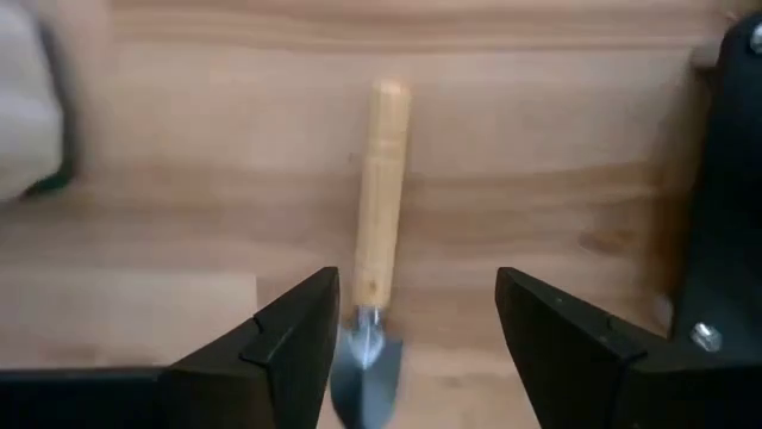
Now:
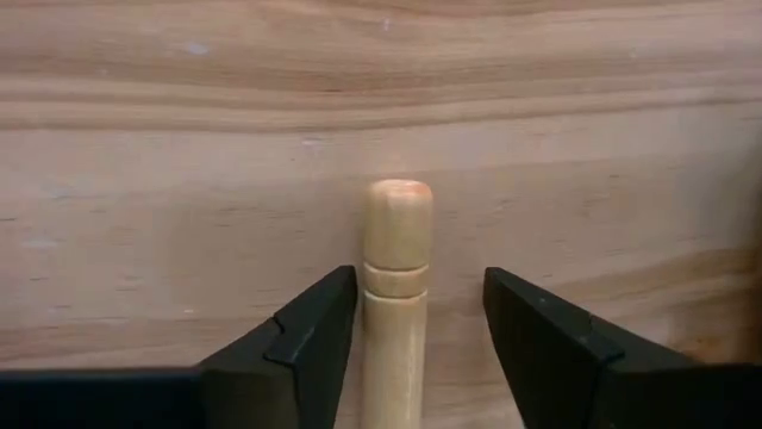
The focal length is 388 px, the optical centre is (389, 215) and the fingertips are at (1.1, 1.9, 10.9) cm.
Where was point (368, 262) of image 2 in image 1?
[368, 134]
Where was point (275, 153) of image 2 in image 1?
[318, 65]
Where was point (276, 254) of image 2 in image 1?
[313, 131]
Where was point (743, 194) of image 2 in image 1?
[656, 122]
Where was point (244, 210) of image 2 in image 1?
[295, 102]
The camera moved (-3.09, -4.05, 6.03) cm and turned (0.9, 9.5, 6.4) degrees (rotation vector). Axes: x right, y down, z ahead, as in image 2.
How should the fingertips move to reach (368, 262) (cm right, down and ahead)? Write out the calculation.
Match in image 1: (368, 134)
Lens distortion: small
With the camera's turn undone = (368, 134) rotated by (-0.9, -9.5, -6.4) degrees = (294, 145)
Disparity in y = 145 - 262 = -117 px
Pixels from centre = 145 - 215 = -70 px
Depth = (focal length · move down - pixels from centre · move ahead) / disparity = (388 · (-4.05) - (-70) · 6.03) / (-117) = (-1571.4 - (-422.1)) / (-117) = -1149.3 / (-117) = 9.8 cm
Right of the camera = (x - centre x) · depth / focal length = (368 - 389) · 9.8 / 388 = -0.5 cm
Down from the camera = (y - centre y) · depth / focal length = (262 - 215) · 9.8 / 388 = 1.2 cm
From the fingertips = (right, down, depth) - fingertips = (-0.5, 1.2, 9.8) - (1.1, 1.9, 10.9) = (-1.6, -0.7, -1.1) cm
Would closing now pinch that exact spot? yes
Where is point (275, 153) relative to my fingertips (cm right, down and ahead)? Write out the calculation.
Match in image 1: (318, 65)
Lens distortion: small
With the camera's turn undone = (318, 65) rotated by (-0.9, -9.5, -6.4) degrees = (232, 78)
Disparity in y = 78 - 153 = -75 px
Pixels from centre = 78 - 215 = -137 px
Depth = (focal length · move down - pixels from centre · move ahead) / disparity = (388 · (-4.05) - (-137) · 6.03) / (-75) = (-1571.4 - (-826.11)) / (-75) = -745.29 / (-75) = 9.9 cm
Right of the camera = (x - centre x) · depth / focal length = (275 - 389) · 9.9 / 388 = -2.9 cm
Down from the camera = (y - centre y) · depth / focal length = (153 - 215) · 9.9 / 388 = -1.6 cm
From the fingertips = (right, down, depth) - fingertips = (-2.9, -1.6, 9.9) - (1.1, 1.9, 10.9) = (-4.0, -3.5, -1.0) cm
Would closing now pinch that exact spot? no
